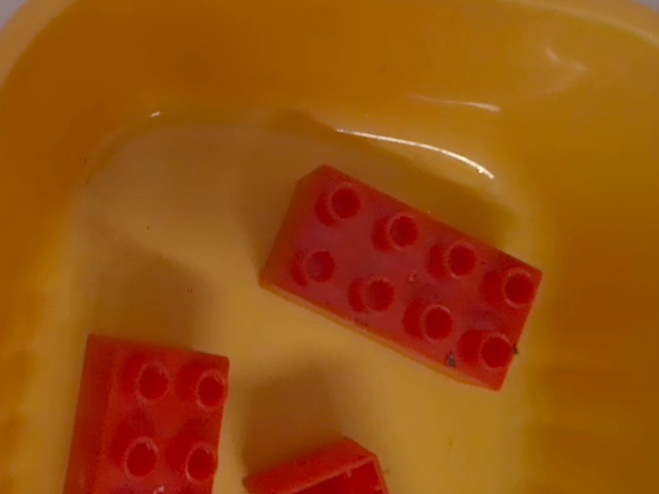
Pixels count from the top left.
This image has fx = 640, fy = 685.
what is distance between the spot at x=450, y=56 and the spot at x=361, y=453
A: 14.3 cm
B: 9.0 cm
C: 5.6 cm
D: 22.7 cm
B: 9.0 cm
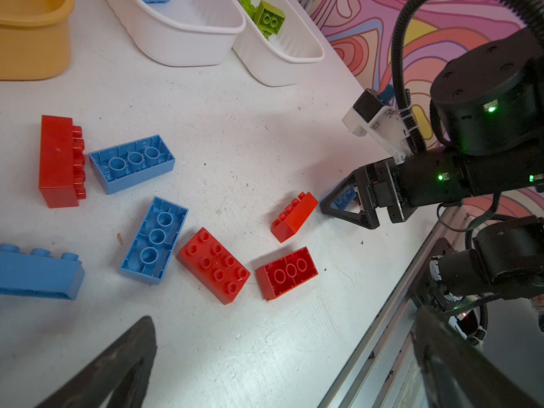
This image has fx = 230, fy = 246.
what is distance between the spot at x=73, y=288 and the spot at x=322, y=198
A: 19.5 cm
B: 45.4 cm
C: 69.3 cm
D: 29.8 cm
D: 29.8 cm
